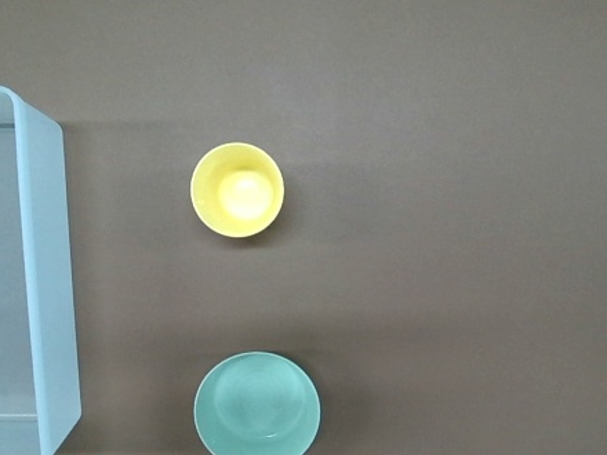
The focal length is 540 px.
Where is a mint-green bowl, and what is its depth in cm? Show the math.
Pixel: (258, 410)
Opposite edges: (195, 412), (319, 412)
Size in pixels = 319 − 195 = 124 px
Actual size ≈ 12.1 cm
Distance from the camera = focal length × actual size / size in pixels = 540 × 12.1 / 124 = 52.7 cm
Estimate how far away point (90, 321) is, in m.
0.540
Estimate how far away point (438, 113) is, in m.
0.507
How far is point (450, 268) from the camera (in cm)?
52.9
